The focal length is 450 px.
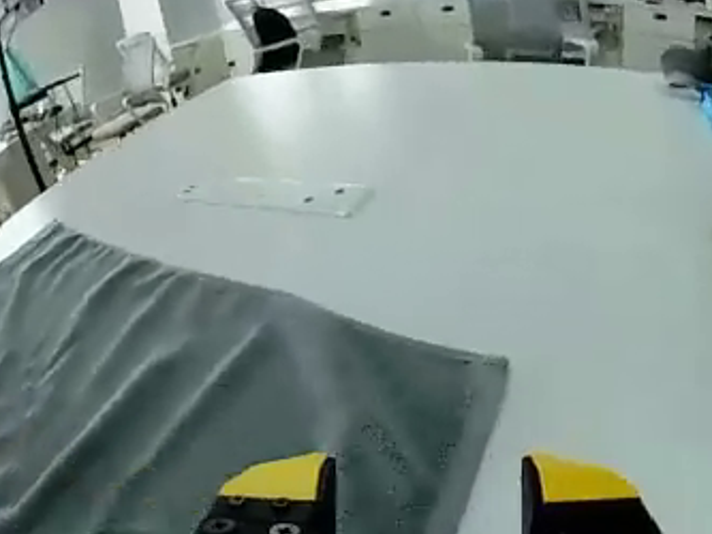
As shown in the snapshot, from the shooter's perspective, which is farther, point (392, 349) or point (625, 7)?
point (625, 7)

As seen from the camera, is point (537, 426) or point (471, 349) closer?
point (537, 426)

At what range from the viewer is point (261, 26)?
7.672 feet

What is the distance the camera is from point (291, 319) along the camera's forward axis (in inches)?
12.83

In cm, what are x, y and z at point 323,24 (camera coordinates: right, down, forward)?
(-26.1, -163.9, 276.5)

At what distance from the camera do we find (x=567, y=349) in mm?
252

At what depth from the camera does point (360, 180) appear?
1.585 ft

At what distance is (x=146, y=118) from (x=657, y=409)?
10.949 ft

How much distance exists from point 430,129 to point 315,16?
248.8 cm

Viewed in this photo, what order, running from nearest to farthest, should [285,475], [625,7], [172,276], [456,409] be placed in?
[285,475], [456,409], [172,276], [625,7]

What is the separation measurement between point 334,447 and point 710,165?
48.3 centimetres

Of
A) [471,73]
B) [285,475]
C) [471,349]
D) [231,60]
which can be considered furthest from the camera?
[231,60]

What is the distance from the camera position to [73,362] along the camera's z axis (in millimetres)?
334

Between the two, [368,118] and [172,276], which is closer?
[172,276]

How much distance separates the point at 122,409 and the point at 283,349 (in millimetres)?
129

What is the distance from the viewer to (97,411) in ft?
0.935

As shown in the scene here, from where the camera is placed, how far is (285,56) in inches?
94.77

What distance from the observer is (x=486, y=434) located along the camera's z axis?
22.2cm

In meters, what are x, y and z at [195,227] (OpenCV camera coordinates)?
(-0.176, -0.042, 0.474)

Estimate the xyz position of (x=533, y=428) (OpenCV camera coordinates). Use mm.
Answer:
(92, 87, 217)

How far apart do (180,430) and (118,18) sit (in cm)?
530.1

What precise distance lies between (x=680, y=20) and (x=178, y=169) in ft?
7.957

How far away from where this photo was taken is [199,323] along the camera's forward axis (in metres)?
0.343
